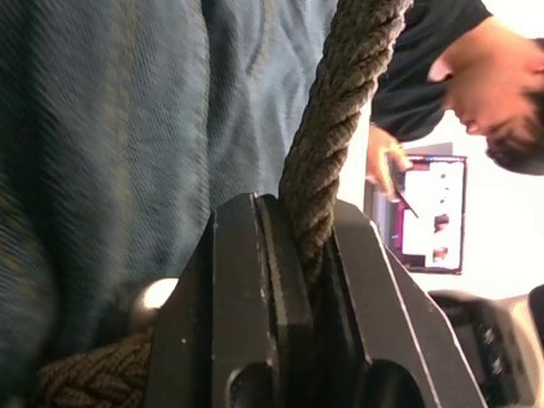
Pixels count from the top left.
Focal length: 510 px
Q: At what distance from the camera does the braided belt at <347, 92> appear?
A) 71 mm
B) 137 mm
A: A
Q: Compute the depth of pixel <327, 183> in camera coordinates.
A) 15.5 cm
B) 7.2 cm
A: B
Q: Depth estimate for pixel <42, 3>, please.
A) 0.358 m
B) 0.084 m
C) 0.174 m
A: B
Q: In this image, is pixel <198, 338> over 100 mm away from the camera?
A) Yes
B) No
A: B
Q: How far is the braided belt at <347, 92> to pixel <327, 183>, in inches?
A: 0.5 in
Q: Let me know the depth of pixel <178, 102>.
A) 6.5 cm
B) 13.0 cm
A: B
